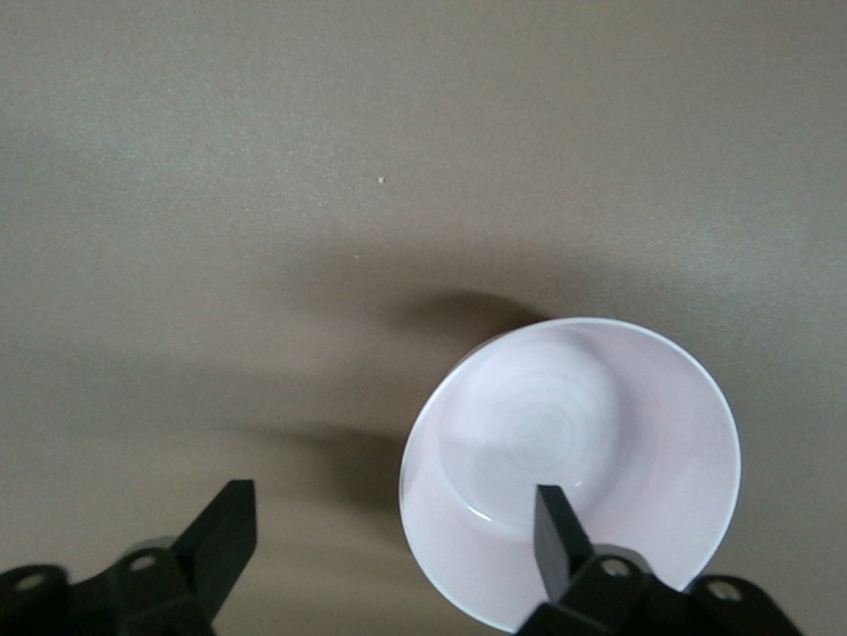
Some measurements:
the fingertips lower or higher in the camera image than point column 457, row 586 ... higher
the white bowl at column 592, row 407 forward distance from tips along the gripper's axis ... 5.6 cm
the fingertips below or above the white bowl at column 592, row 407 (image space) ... below
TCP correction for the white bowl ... right: 8.0 cm, then up: 2.2 cm
